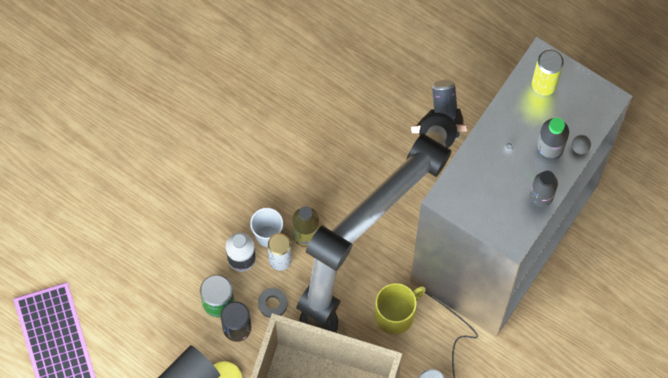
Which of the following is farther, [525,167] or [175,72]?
[175,72]

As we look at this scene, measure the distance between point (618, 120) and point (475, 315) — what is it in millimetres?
595

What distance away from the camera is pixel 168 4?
5.266 m

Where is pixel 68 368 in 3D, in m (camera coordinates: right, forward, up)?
(-0.605, 4.978, -0.409)

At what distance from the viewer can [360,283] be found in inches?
199.02

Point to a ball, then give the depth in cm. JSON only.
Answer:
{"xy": [581, 144], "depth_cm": 447.2}

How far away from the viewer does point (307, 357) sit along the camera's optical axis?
16.400 feet

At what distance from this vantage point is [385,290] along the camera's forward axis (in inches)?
195.57

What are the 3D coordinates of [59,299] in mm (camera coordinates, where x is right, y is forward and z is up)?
(-632, 5024, -255)

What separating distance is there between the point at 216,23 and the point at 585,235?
1.021 meters

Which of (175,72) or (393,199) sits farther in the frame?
(175,72)

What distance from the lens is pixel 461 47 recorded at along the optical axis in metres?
5.234

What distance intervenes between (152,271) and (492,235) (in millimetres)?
968

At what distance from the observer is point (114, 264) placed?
5.067 metres

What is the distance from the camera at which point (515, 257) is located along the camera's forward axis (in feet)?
14.564

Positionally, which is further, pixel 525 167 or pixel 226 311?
pixel 226 311

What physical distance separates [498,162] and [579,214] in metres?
0.661

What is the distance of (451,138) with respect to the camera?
15.920 ft
